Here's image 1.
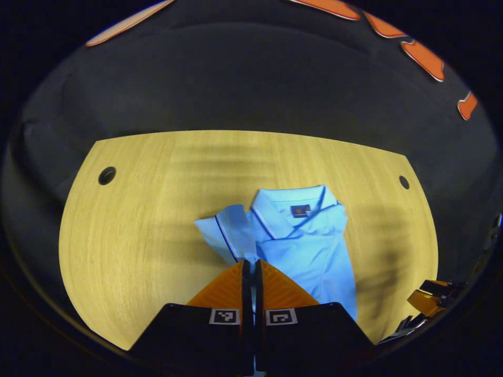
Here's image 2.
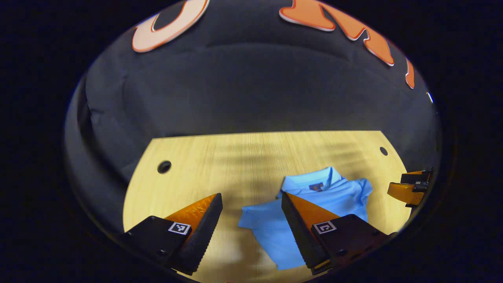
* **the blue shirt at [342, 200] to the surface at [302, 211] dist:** 25 cm
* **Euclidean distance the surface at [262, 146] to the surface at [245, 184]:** 14 cm
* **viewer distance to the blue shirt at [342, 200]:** 23 cm
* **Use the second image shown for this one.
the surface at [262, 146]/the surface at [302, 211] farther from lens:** the surface at [262, 146]
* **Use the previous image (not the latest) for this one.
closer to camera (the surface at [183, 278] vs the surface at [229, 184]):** the surface at [183, 278]
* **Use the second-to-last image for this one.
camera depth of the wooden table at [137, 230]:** 26 cm
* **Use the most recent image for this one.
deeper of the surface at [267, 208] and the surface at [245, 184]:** the surface at [245, 184]
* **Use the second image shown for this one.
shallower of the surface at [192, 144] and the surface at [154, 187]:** the surface at [154, 187]
